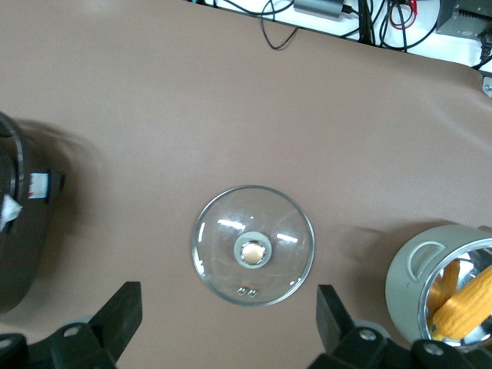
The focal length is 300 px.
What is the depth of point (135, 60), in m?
0.602
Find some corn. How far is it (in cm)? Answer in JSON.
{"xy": [465, 304], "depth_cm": 49.0}
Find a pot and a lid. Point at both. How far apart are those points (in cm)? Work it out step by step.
Pot: at (412, 284), depth ≈ 47.4 cm
Lid: at (223, 231), depth ≈ 59.3 cm
Gap in the image plane ≈ 32.0 cm
Depth gap = 59.3 − 47.4 = 11.9 cm
Straight-line distance = √(gap in the image plane² + depth gap²) = √(32.0² + 11.9²) = 34.1 cm
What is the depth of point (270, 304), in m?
0.591
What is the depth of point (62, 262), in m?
0.605
